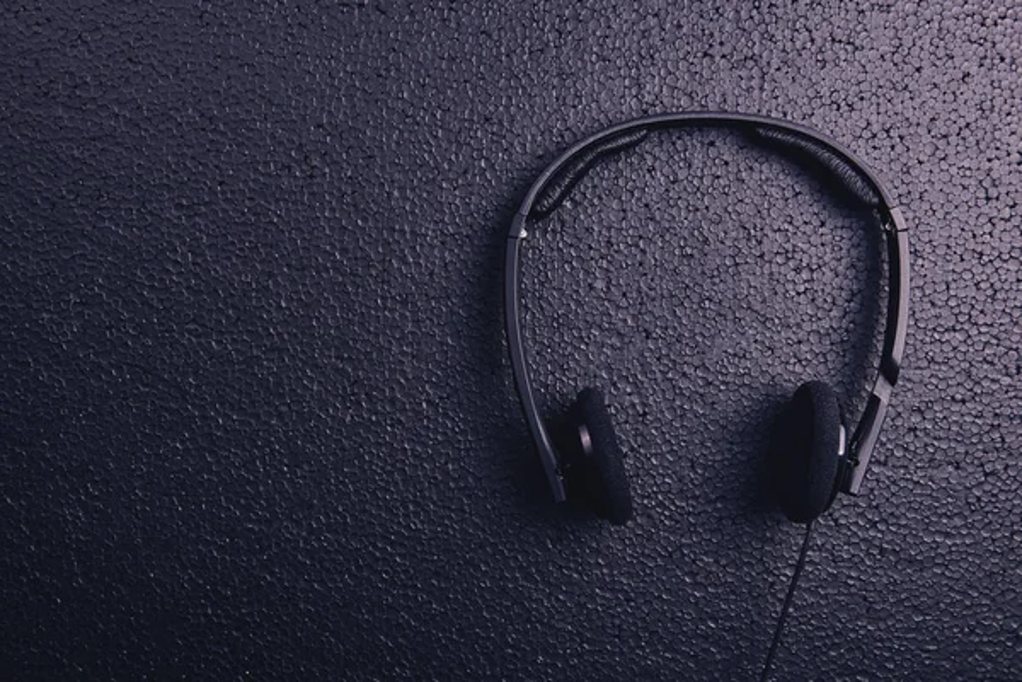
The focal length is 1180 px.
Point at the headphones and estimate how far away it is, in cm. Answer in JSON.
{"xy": [808, 410], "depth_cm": 44.3}
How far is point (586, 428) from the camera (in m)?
0.435
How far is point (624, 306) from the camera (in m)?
0.479
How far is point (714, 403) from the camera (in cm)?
47.9
